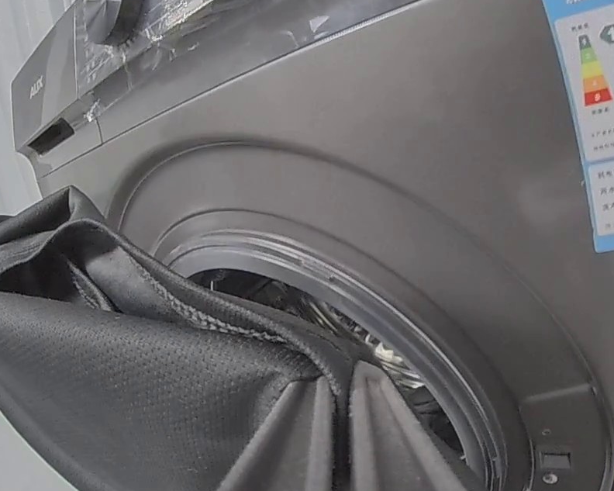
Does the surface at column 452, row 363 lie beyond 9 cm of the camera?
Yes.
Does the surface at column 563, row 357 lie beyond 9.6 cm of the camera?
Yes.
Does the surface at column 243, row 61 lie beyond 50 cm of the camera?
No.
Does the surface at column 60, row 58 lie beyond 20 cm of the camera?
Yes.
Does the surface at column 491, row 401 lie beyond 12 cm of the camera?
Yes.
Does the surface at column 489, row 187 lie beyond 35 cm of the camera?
No.
